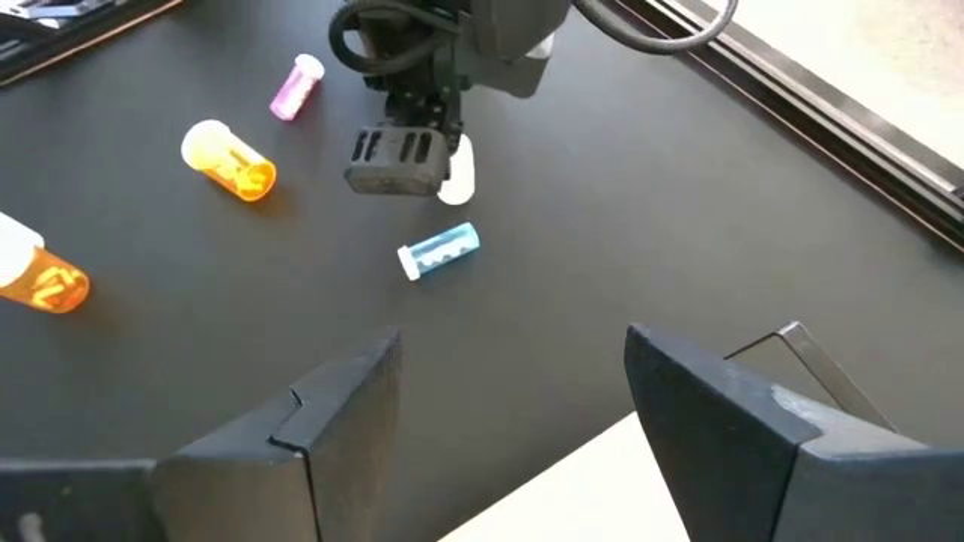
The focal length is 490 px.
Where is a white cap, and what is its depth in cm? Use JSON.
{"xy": [457, 193], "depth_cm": 42.1}
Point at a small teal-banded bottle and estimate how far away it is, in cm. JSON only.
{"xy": [424, 256], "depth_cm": 38.6}
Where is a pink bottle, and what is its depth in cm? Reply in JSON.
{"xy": [306, 76], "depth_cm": 47.1}
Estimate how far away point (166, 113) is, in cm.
47.9
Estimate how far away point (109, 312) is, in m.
0.393
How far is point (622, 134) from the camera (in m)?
0.449
